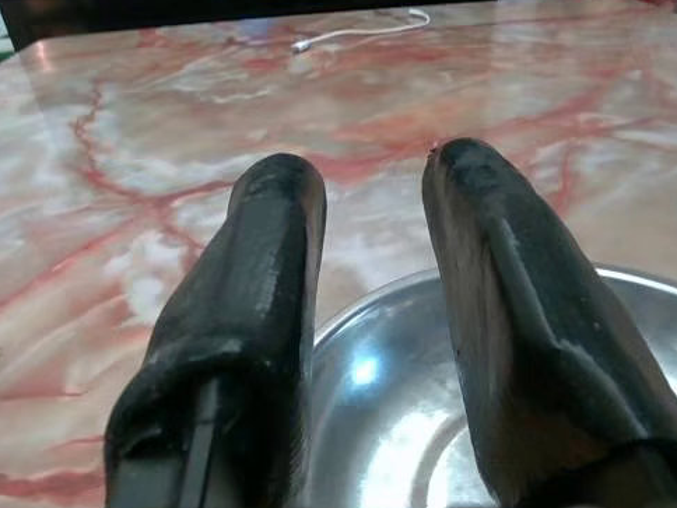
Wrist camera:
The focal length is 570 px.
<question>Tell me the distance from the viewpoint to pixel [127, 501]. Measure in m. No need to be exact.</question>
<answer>~0.06 m.</answer>
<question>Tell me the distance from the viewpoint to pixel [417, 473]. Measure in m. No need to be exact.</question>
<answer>~0.19 m.</answer>
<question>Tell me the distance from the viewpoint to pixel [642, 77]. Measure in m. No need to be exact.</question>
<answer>~0.49 m.</answer>
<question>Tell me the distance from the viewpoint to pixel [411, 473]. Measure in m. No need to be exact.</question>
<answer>~0.19 m.</answer>
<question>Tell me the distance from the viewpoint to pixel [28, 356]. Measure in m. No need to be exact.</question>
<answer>~0.26 m.</answer>
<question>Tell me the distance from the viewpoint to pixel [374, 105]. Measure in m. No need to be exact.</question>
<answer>~0.48 m.</answer>
